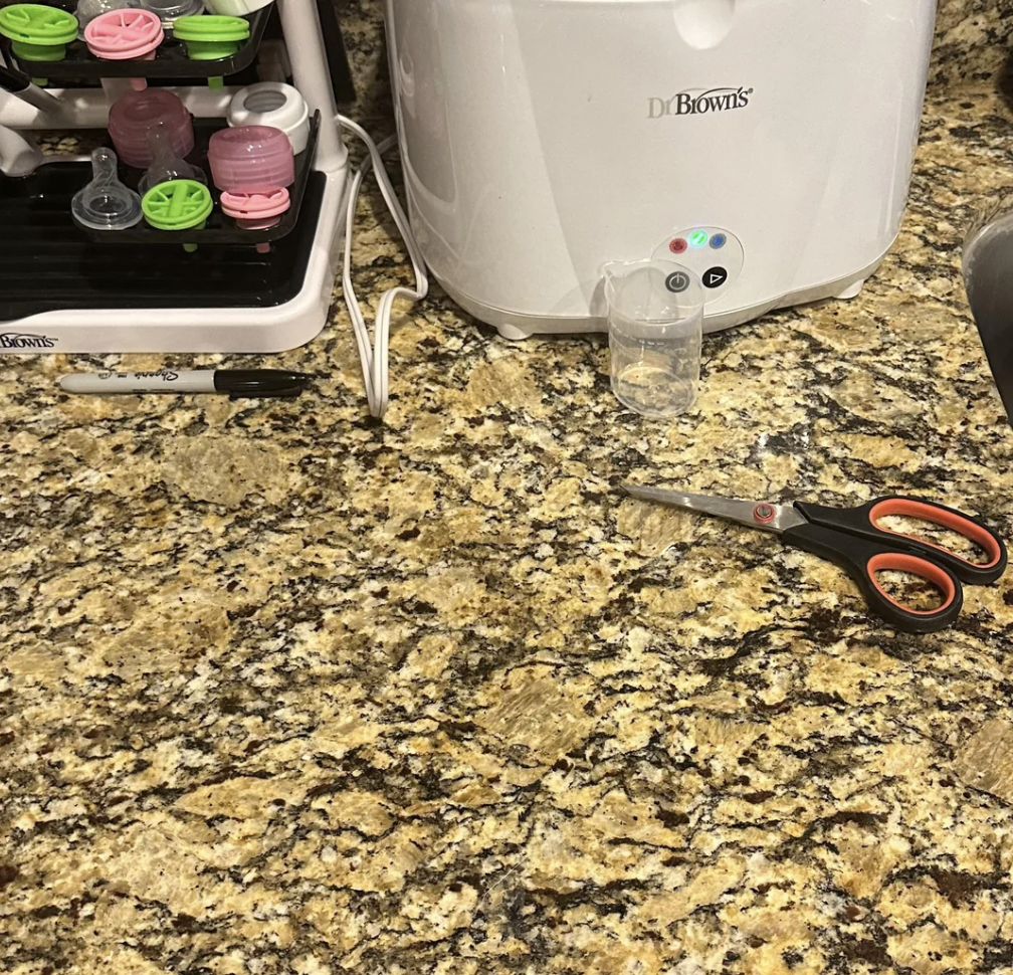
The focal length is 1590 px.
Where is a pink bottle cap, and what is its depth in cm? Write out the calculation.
Position in the image: (251, 159)
Opposite edges: (208, 156), (294, 163)
Size in the image = √((294 − 208)² + (163 − 156)²) = 86 px
Real size ≈ 5.0 cm
Distance = focal length × real size / size in the image = 1590 × 5.0 / 86 = 92.4 cm
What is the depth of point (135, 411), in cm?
93.8
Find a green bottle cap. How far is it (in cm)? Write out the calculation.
Position in the image: (211, 35)
Opposite edges: (173, 35), (249, 34)
Size in the image = √((249 − 173)² + (35 − 34)²) = 76 px
Real size ≈ 4.1 cm
Distance = focal length × real size / size in the image = 1590 × 4.1 / 76 = 85.8 cm
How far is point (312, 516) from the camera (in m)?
0.883
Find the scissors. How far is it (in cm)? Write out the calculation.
Position in the image: (866, 545)
Opposite edges: (626, 484), (994, 579)
Size in the image = √((994 − 626)² + (579 − 484)²) = 380 px
Real size ≈ 20.1 cm
Distance = focal length × real size / size in the image = 1590 × 20.1 / 380 = 84.1 cm
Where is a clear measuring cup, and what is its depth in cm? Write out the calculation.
Position in the image: (654, 335)
Opposite edges: (648, 261), (660, 415)
Size in the image = √((660 − 648)² + (415 − 261)²) = 154 px
Real size ≈ 9.0 cm
Distance = focal length × real size / size in the image = 1590 × 9.0 / 154 = 92.9 cm
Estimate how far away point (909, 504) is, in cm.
85.3
